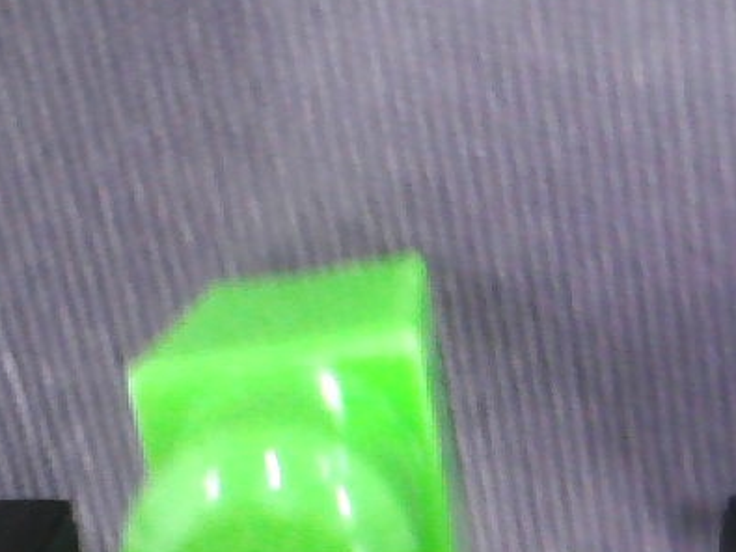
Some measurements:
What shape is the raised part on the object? The raised part looks round, though it is cut off by the bottom of the photo.
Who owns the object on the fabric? I can't tell who owns it from the photo.
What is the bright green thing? It looks like a shiny plastic toy block with a raised round part on it.
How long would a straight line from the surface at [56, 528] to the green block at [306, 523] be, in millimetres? 39
